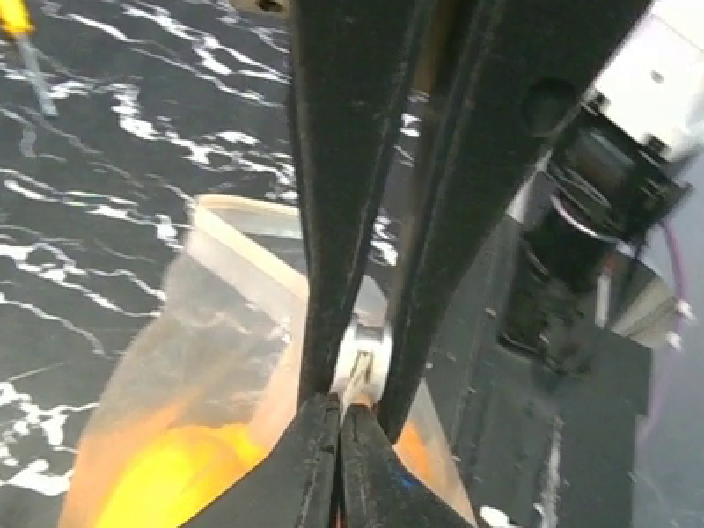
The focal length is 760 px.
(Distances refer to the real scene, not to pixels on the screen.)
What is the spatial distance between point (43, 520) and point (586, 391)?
354 millimetres

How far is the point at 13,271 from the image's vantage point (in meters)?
0.476

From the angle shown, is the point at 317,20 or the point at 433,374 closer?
the point at 317,20

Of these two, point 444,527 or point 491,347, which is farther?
point 491,347

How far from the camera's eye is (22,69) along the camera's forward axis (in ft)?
1.972

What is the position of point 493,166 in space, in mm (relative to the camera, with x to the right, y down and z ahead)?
(22, -15, 120)

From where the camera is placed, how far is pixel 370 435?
118mm

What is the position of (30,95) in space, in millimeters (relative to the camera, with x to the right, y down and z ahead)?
(-243, -126, 583)

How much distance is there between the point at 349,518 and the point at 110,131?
0.539 meters

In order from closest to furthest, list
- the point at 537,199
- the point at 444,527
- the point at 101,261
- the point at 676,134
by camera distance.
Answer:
the point at 444,527 → the point at 676,134 → the point at 101,261 → the point at 537,199

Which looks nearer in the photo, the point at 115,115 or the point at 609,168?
the point at 609,168

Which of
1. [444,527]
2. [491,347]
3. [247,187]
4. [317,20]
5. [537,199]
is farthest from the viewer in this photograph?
[537,199]

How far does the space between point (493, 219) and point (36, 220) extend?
44.5 cm

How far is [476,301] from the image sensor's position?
55.5cm

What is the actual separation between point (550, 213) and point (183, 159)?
276mm

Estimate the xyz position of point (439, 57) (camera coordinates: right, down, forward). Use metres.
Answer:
(0.014, -0.032, 0.121)

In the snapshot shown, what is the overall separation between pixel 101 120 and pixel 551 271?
0.358 m

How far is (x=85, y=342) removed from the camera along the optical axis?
1.490 ft

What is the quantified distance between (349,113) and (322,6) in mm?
17

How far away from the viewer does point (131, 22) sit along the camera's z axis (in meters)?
0.674

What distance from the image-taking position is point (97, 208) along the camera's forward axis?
0.526 meters

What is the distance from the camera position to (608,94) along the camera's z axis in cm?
47.1

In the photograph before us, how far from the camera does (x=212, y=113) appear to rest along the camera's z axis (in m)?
0.620
